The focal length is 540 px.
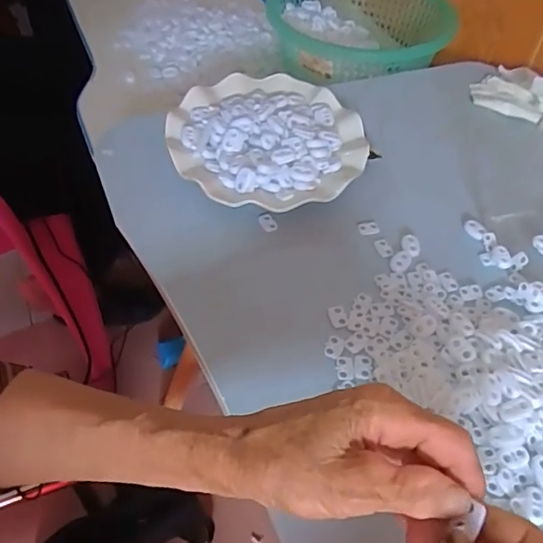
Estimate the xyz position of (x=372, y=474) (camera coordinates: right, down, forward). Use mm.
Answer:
(44, 88, 231)

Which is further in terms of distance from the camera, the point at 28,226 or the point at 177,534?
the point at 177,534

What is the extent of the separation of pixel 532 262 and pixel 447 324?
0.11 meters

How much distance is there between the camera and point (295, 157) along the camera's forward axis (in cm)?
48.5

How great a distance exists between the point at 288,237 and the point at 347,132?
0.446ft

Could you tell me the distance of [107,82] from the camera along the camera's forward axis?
0.76 metres

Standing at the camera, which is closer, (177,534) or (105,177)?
(105,177)

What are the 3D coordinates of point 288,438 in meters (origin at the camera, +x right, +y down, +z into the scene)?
(0.008, 0.076, 0.243)

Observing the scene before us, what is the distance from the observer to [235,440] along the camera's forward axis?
25.4cm

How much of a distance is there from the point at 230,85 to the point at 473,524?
17.87 inches

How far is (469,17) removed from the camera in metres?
0.73

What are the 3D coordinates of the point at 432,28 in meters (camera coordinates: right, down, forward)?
(0.225, -0.338, 0.752)

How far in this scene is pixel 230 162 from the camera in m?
0.48

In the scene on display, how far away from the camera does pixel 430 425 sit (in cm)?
24.5

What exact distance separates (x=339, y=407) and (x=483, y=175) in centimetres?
35.6

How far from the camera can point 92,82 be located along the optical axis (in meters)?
0.76

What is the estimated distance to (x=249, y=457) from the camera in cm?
24.5

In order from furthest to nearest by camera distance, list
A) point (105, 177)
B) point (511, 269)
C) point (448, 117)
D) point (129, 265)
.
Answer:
point (129, 265) → point (448, 117) → point (105, 177) → point (511, 269)

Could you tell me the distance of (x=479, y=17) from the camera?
718mm

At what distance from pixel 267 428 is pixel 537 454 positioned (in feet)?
0.67

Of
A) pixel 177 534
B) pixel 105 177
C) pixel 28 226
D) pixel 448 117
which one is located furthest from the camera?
pixel 177 534

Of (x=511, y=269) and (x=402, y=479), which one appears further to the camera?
(x=511, y=269)

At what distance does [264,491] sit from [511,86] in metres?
0.57
